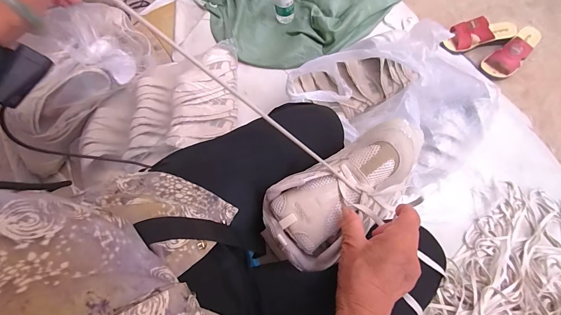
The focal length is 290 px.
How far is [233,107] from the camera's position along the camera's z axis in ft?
2.622

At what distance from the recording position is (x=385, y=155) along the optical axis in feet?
1.166

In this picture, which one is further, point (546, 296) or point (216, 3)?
point (216, 3)

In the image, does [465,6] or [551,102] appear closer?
[551,102]

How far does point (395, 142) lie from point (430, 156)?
335mm

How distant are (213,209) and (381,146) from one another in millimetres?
228

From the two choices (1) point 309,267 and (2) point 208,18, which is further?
(2) point 208,18

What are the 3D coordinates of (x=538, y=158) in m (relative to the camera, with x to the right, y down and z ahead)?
(0.701, 0.002, 0.799)

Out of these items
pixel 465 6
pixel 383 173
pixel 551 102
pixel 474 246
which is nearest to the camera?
pixel 383 173

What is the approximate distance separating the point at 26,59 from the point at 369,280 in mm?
427

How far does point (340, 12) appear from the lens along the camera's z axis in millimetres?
943

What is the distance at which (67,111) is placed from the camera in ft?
2.441

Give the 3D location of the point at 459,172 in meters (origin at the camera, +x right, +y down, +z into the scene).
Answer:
(0.479, 0.040, 0.789)

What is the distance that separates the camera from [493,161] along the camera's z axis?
0.793 metres

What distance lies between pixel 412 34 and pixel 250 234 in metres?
0.495

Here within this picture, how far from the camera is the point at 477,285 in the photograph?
2.270ft

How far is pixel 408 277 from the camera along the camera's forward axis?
0.281m

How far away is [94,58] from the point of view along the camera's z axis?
754 mm

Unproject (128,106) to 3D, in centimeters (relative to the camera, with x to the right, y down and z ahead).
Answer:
(-40.5, -13.7, 78.7)

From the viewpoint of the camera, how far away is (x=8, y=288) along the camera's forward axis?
14.5 cm

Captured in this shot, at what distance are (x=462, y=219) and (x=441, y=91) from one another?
366 mm

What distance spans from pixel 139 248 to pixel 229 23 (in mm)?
939

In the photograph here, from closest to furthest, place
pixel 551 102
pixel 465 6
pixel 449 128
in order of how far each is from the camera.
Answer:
1. pixel 449 128
2. pixel 551 102
3. pixel 465 6
